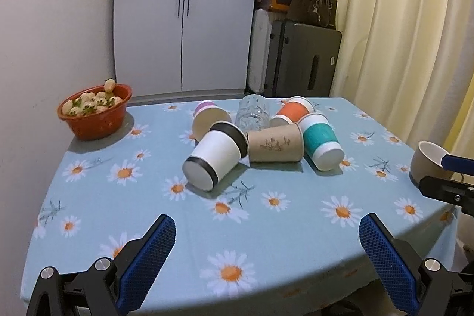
- the black-banded white paper cup located at <221, 149> long side: 11 centimeters
- nearest pick (the black-banded white paper cup located at <221, 149>, the orange cup located at <297, 107>): The black-banded white paper cup
- width of the black-banded white paper cup located at <221, 149>: 6 centimeters
